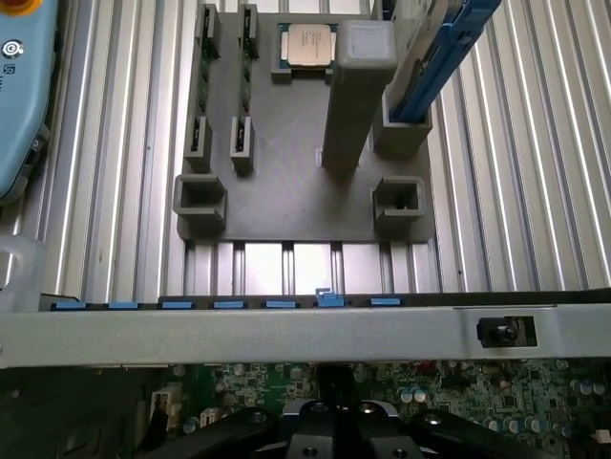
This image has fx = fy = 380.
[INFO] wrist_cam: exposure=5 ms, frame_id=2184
Input: From the camera's point of view, which is nearer: the grey plastic parts fixture at x=286, y=206 or the spot at pixel x=380, y=360?
Output: the spot at pixel x=380, y=360
Input: So how far is the spot at pixel x=284, y=26 from the square silver processor chip at x=307, y=44, in centimeters?
Output: 2.8 cm
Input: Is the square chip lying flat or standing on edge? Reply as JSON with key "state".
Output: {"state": "lying flat"}
Input: What's the 3D distance the grey plastic parts fixture at x=286, y=206 to the spot at pixel x=459, y=96, in centimeters?
Output: 19.3 cm
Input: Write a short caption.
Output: A grey parts fixture sits on a ribbed metal surface behind a metal bar and a green circuit board.
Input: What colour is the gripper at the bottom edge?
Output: The gripper is mostly black.
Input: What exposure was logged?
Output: The logged exposure was 5 ms.
Input: How far is the spot at pixel x=317, y=211 from where the picture was taken, in centimeters?
Output: 30.7 cm
